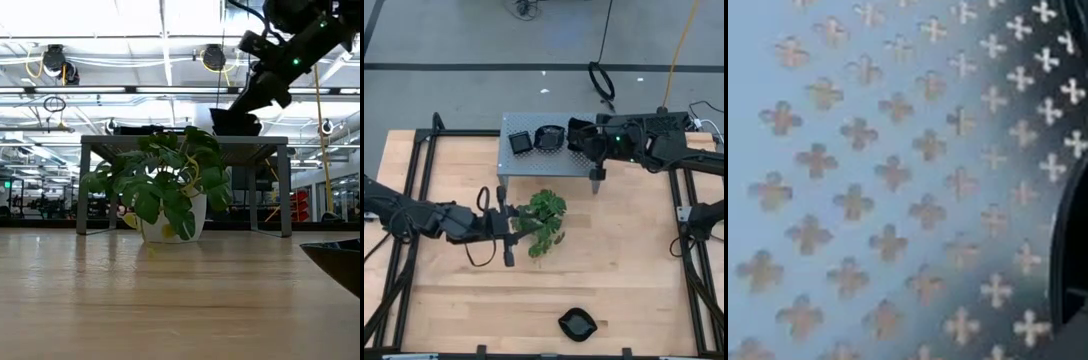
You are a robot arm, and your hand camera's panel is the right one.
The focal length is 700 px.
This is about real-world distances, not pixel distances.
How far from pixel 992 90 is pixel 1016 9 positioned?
0.028 metres

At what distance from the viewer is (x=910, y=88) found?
0.552ft

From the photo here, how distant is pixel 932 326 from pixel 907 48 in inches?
2.60

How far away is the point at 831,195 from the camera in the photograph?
153 millimetres

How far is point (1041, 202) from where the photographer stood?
168 mm

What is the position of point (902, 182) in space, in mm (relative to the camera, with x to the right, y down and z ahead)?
(0, 1, 159)

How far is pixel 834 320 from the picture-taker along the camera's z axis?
14.5 centimetres

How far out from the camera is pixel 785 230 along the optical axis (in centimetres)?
14.8

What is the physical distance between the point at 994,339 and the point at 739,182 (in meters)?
0.060

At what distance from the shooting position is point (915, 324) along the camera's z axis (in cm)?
14.9

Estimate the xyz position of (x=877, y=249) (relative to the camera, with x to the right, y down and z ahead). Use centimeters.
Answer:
(-0.5, 1.4, 15.2)

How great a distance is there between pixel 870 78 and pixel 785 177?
0.031 m

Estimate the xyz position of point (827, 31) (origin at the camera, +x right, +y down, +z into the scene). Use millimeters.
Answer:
(-17, -34, 167)

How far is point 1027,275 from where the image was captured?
16.0 cm

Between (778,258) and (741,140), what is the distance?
0.082 feet

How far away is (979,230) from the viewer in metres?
0.160

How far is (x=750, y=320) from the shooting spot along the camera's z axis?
140 millimetres
